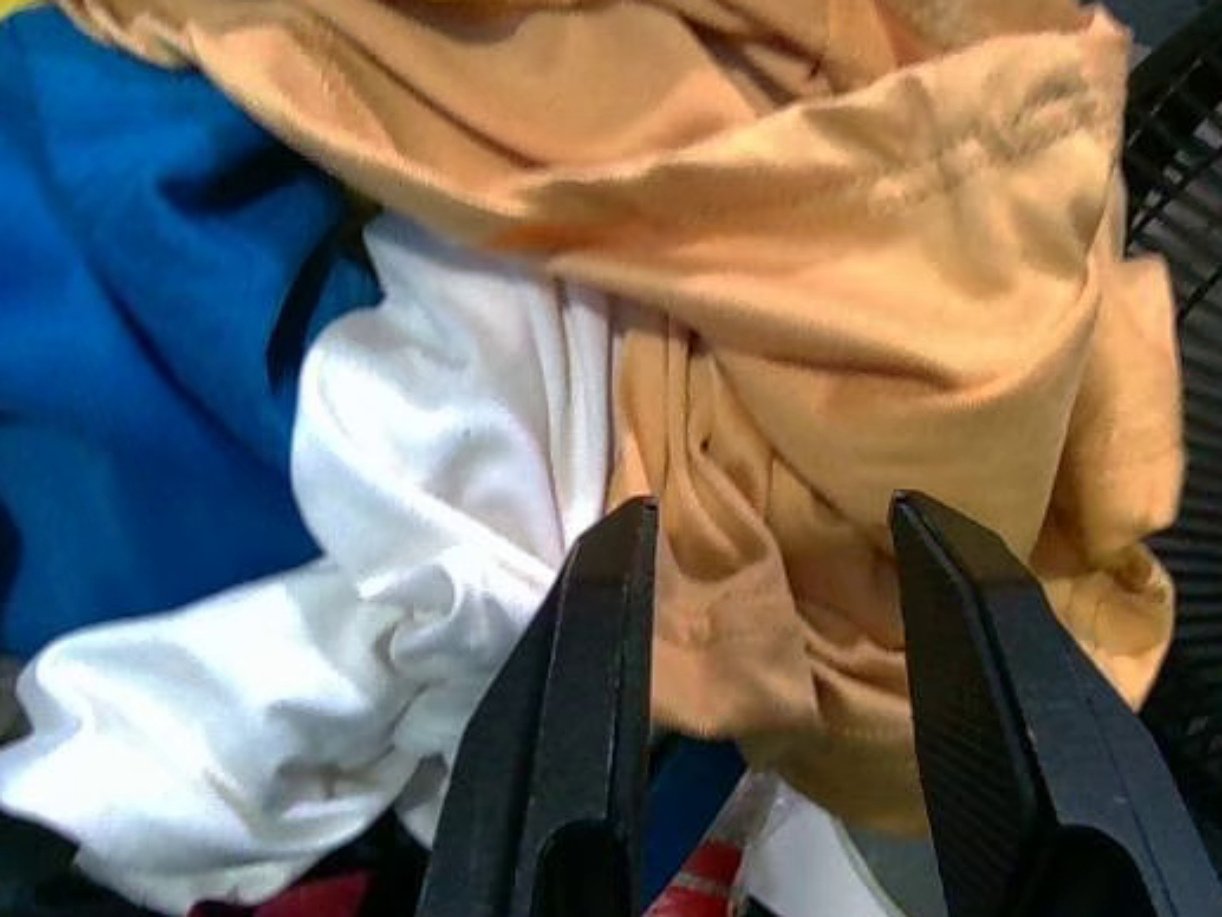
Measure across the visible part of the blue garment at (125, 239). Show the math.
Actual span ≈ 8.5 cm
Edges: (77, 32), (207, 591)
Span in pixels = √((207 - 77)² + (591 - 32)²) = 574 px
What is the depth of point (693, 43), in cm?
15.3
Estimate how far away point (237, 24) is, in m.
0.140
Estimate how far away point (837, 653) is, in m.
0.142
